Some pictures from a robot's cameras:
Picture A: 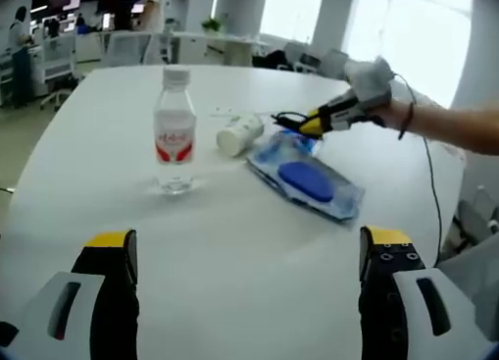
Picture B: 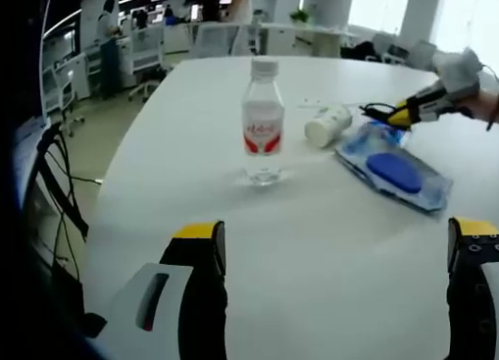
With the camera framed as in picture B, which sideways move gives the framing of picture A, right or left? Right
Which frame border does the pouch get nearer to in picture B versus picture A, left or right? Right
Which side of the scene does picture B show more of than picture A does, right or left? Left
